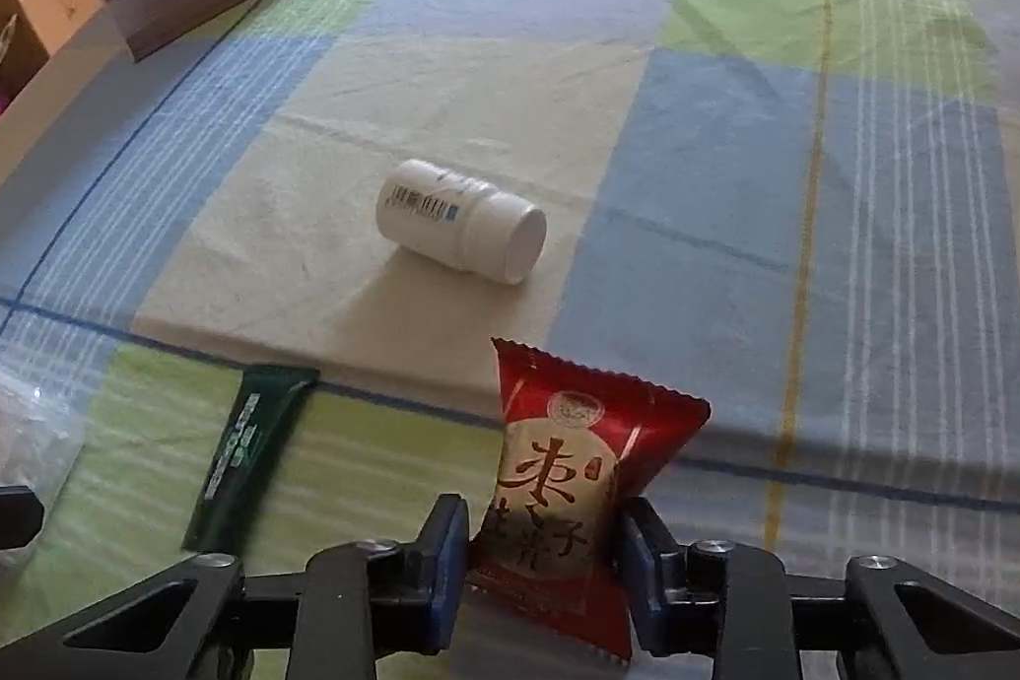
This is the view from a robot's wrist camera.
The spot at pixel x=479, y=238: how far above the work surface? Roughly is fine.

It's 2 centimetres up.

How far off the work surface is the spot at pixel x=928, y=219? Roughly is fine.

Its height is 0 centimetres.

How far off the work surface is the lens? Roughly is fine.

It's 17 centimetres up.

